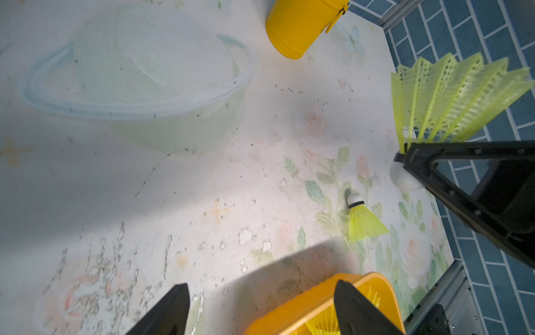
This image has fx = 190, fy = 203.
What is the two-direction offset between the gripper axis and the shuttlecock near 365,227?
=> Right 17.3 cm, then down 12.1 cm
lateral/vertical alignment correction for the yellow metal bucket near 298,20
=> Right 5.8 cm, then up 16.3 cm
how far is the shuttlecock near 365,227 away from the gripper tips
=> Around 27.9 cm
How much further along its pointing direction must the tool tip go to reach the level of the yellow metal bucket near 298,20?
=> Around 30.4 cm
